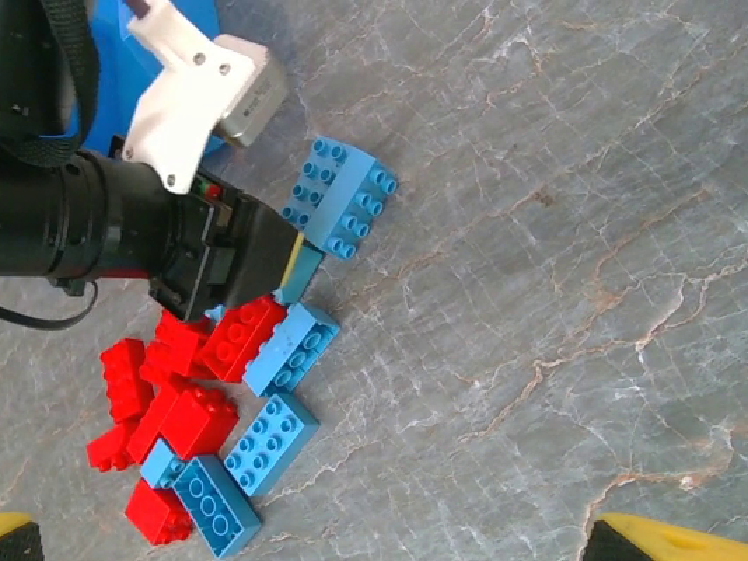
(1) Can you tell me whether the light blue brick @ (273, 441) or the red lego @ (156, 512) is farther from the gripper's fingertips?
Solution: the red lego
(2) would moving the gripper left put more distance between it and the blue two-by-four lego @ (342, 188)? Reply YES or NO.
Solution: YES
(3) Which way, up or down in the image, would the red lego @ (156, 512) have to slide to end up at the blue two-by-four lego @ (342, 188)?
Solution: up
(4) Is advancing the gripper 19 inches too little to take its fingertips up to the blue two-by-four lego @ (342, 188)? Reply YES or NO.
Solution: NO
